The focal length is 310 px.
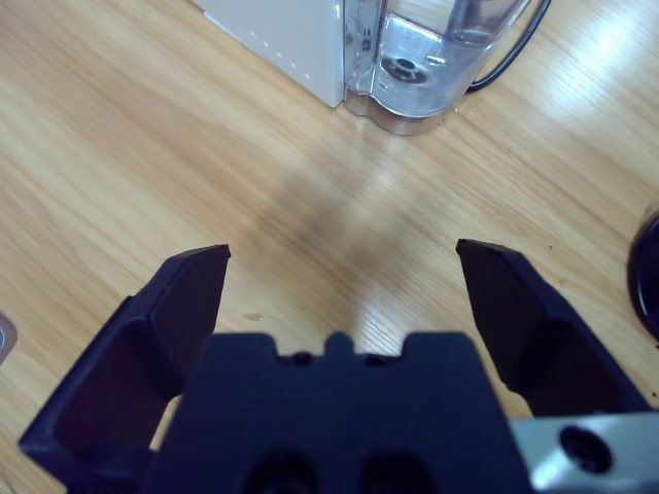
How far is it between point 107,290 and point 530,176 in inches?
12.29

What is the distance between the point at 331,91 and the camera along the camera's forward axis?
20.0 cm

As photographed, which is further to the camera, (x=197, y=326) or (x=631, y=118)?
(x=631, y=118)

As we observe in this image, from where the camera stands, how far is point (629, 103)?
0.22 metres

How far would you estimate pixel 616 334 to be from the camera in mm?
210

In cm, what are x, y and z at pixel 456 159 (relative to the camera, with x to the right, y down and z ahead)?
(8.4, -7.3, 21.8)

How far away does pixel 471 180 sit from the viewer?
217 millimetres

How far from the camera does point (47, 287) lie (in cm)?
21.8

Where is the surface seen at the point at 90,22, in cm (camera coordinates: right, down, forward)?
(-19.3, -18.6, 22.7)

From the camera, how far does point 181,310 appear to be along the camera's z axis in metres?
0.09

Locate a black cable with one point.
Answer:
(518, 47)

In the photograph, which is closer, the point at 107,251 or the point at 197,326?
the point at 197,326

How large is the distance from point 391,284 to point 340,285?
36 mm

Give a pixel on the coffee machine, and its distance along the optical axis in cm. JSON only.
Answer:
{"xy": [289, 40], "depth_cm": 17.9}

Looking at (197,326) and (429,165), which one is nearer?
(197,326)

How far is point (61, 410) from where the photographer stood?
2.06 inches

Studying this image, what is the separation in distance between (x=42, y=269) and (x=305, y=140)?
0.21 metres

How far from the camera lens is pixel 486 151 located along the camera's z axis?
21.7 cm

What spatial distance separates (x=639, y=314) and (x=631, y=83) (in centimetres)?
17.0
